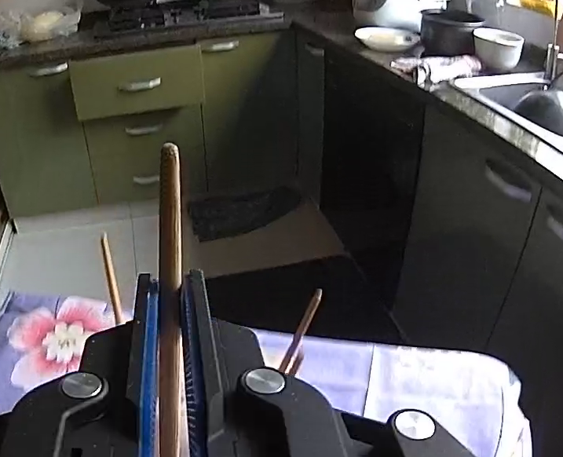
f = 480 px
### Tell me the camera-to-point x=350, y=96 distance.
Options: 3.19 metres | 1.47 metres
1.47 metres

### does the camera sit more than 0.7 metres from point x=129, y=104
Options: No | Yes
Yes

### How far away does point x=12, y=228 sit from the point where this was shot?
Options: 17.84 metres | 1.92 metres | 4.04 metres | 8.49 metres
1.92 metres

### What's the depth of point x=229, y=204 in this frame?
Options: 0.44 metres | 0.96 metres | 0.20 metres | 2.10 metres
2.10 metres

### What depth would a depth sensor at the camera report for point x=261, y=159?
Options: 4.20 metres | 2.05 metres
2.05 metres

